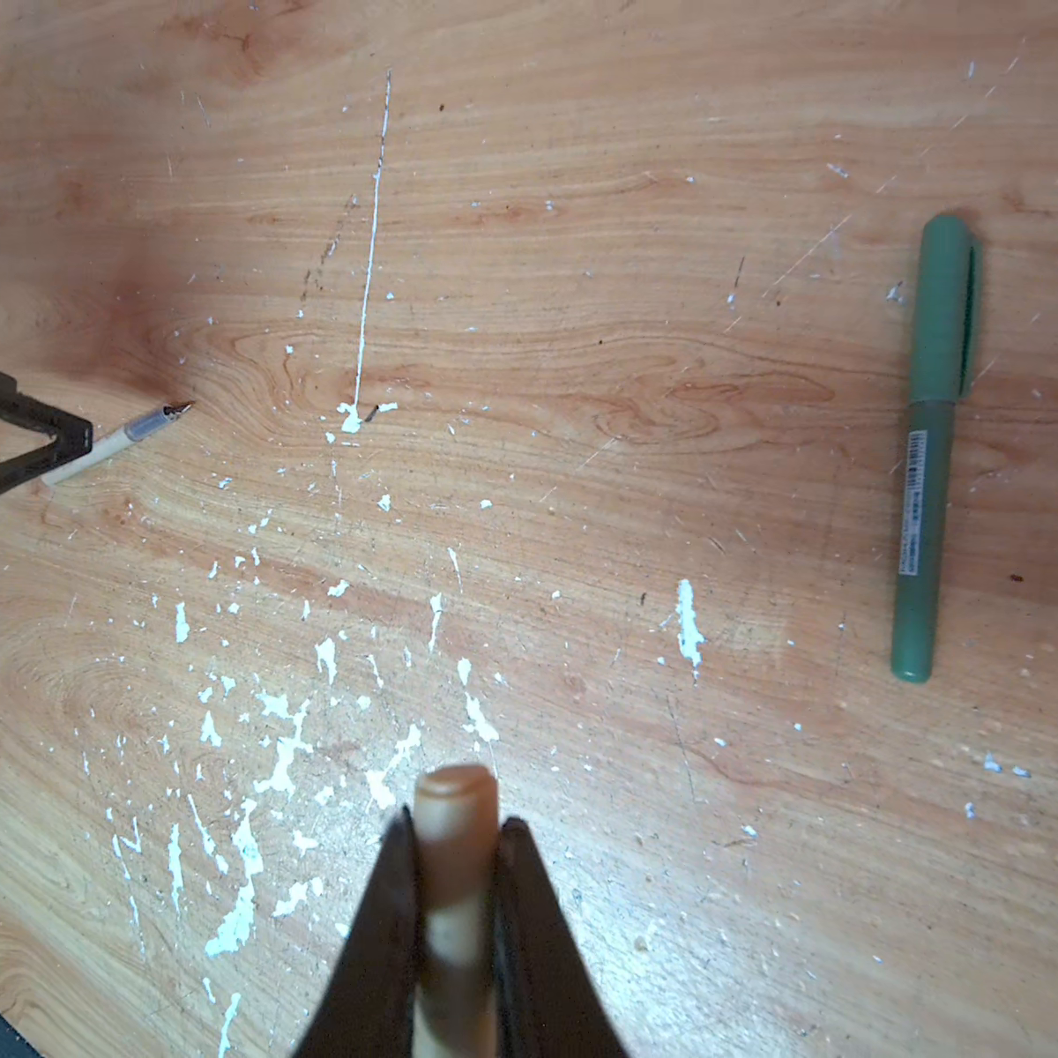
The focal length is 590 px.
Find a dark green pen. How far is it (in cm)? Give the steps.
Pixel: (944, 317)
Edges: (915, 682), (953, 216)
Size in pixels = sqrt((953 - 915)^2 + (682 - 216)^2) = 468 px
Real size: about 13.9 cm
Distance from the camera = focal length * real size / size in pixels = 590 * 13.9 / 468 = 17.5 cm
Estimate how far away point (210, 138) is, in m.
0.363
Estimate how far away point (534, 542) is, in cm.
24.5
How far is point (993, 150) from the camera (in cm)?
19.8
